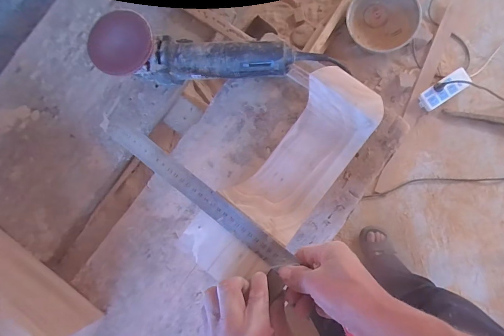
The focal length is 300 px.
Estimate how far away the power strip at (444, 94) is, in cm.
113.8
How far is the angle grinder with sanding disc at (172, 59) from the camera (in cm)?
46.2
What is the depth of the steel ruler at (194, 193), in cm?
37.4
